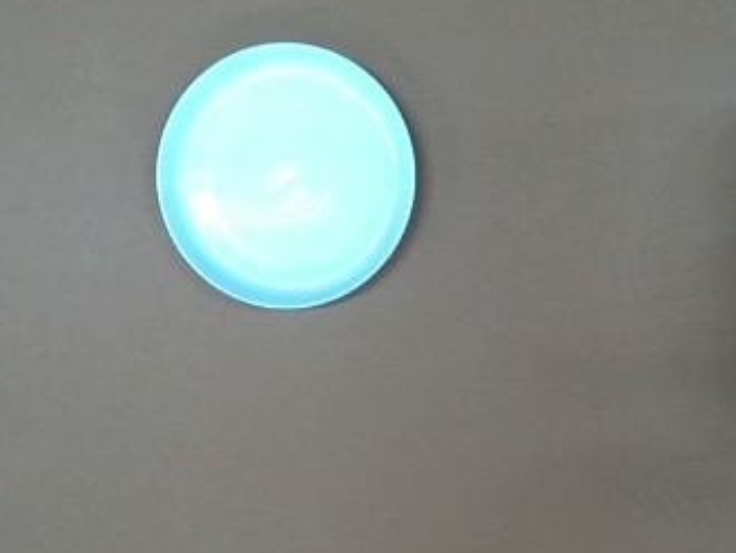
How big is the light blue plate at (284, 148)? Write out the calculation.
Physical size ≈ 18.6 cm
Opposite edges: (285, 43), (285, 308)
Size in pixels = 308 - 43 = 265 px
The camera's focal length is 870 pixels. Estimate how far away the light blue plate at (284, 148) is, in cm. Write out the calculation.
Distance = focal length · physical size / size in pixels = 870 · 18.6 / 265 = 61.1 cm
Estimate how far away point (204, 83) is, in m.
0.610
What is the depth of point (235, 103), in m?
0.618
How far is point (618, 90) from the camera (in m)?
0.610
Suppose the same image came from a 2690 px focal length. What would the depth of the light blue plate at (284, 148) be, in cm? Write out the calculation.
Distance = focal length · physical size / size in pixels = 2690 · 18.6 / 265 = 188.8 cm
